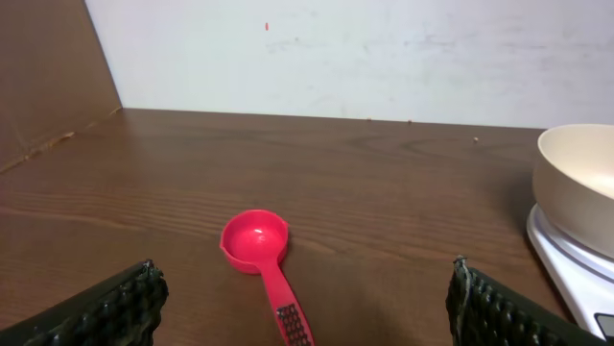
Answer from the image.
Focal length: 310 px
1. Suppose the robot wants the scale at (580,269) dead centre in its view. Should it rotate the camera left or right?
Right.
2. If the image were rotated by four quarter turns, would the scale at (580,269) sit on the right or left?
Right.
